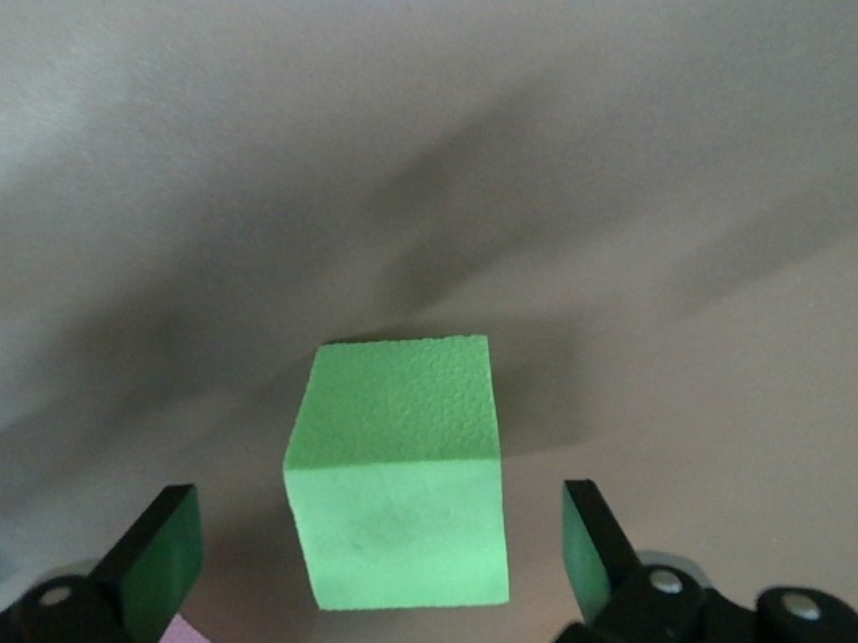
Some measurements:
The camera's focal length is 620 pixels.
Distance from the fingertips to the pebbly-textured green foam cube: 0.7 cm.
